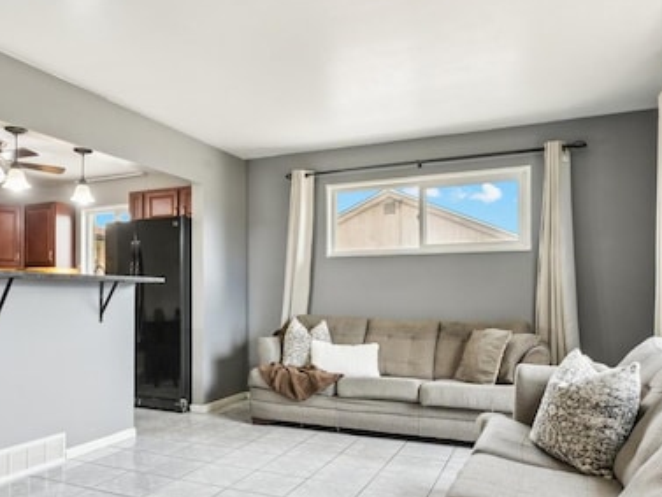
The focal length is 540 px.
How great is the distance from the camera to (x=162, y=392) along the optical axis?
16.2 ft

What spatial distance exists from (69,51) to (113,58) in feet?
0.81

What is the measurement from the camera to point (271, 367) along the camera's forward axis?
15.1ft

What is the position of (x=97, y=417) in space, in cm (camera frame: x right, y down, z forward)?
(-168, 121, 365)

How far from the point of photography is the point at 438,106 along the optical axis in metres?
4.32

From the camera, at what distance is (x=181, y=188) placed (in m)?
5.55

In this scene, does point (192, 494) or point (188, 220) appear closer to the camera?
point (192, 494)

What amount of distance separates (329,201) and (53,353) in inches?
119

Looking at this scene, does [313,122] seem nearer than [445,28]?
No

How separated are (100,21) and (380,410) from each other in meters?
3.25

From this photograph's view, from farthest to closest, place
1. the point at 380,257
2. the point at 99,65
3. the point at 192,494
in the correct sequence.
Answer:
the point at 380,257 → the point at 99,65 → the point at 192,494

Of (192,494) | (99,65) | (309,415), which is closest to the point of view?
(192,494)

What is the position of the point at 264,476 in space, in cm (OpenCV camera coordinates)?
(-41, 139, 315)

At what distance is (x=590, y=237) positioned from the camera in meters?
4.62

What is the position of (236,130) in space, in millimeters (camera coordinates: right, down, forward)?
(-847, -1017, 4780)

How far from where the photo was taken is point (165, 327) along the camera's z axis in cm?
497

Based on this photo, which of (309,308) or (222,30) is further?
(309,308)

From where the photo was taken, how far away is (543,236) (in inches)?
183

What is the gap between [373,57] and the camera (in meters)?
3.40

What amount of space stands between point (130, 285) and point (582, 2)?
3.35m

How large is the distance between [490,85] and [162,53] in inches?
86.5

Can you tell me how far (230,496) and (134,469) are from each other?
2.58ft

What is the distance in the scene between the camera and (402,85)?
387cm
